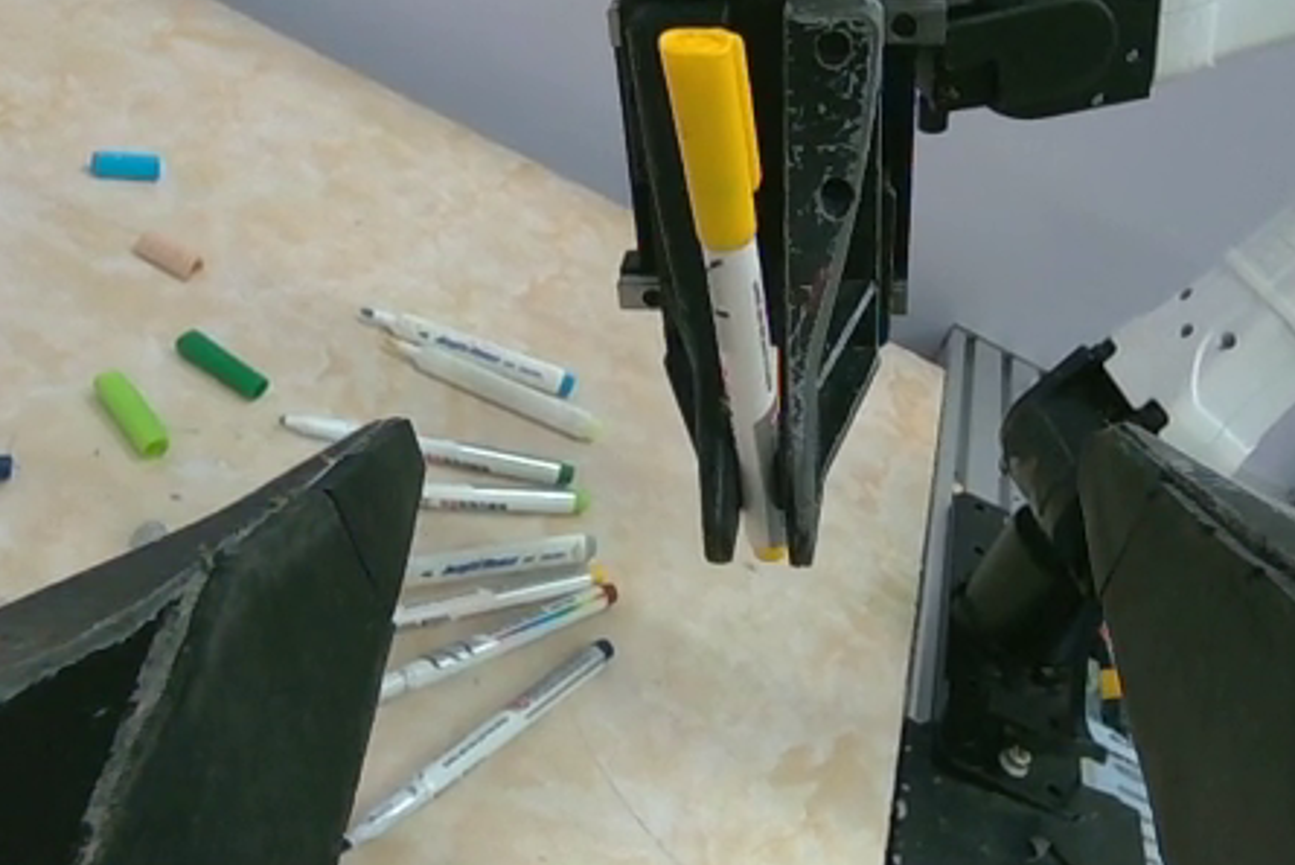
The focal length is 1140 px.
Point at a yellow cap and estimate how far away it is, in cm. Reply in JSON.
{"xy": [708, 71], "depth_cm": 18.1}
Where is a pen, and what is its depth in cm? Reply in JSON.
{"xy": [598, 653], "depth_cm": 44.4}
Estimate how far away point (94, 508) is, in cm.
41.2
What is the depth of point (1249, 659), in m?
0.098
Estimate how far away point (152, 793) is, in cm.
8.4
